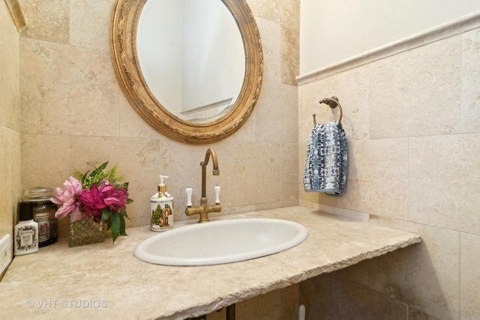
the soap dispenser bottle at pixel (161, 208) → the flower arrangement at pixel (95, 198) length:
244 mm
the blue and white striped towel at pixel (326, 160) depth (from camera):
1265 mm
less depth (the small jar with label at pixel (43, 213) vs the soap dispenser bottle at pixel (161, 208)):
the small jar with label
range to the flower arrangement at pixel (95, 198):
906 mm
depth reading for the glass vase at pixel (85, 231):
959 mm
